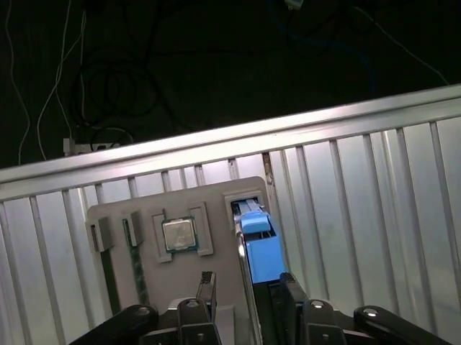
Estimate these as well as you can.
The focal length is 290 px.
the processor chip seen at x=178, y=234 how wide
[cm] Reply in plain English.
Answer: 3.4 cm, roughly.
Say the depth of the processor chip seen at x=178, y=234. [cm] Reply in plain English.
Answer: Looks like 31.2 cm.
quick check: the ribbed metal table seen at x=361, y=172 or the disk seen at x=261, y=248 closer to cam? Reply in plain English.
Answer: The disk, by the look of it.
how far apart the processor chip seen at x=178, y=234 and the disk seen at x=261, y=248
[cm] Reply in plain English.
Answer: They're about 16.0 cm apart.
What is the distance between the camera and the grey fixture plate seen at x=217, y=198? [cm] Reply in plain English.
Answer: Looks like 32.4 cm.
